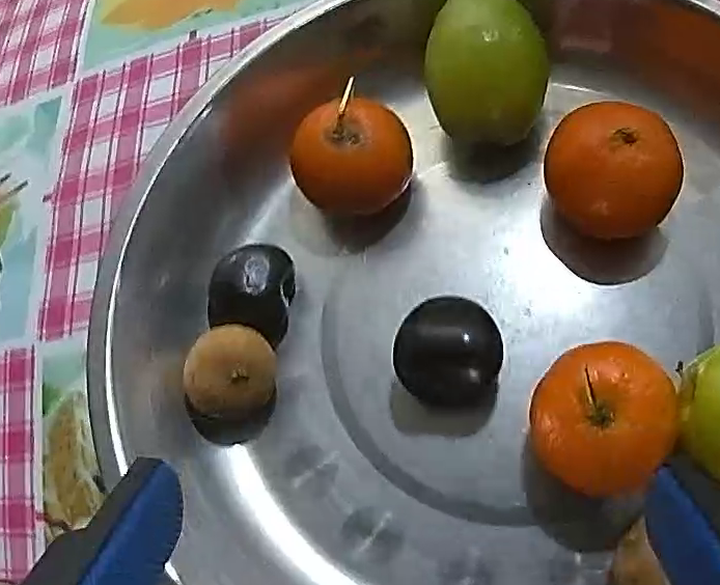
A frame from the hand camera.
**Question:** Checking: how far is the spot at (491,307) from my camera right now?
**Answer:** 0.181 m

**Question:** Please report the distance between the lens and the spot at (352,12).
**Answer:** 0.197 m

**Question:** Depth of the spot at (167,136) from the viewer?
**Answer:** 0.190 m

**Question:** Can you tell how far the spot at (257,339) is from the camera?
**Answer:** 0.175 m

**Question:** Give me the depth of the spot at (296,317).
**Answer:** 0.193 m

